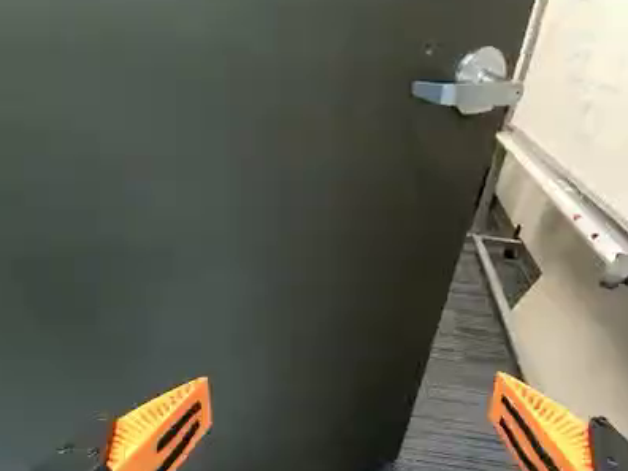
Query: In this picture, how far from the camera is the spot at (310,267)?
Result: 0.568 m
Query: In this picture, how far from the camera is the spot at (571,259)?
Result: 1.345 m
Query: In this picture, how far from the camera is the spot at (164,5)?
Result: 0.377 m
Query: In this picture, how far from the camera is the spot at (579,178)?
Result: 1.137 m
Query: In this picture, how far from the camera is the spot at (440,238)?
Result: 0.652 m
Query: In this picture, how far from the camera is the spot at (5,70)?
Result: 0.352 m
